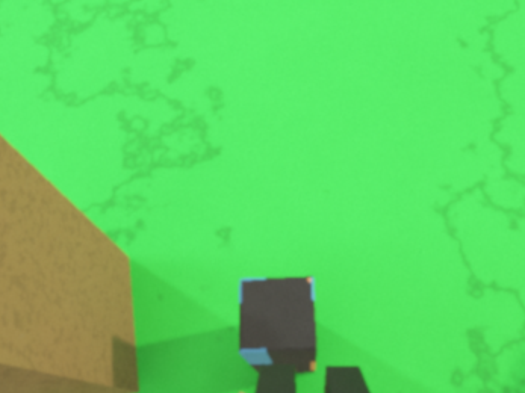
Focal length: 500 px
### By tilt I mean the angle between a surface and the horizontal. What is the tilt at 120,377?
90°

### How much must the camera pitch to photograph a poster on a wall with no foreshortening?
64°

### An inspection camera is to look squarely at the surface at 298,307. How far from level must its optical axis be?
90°

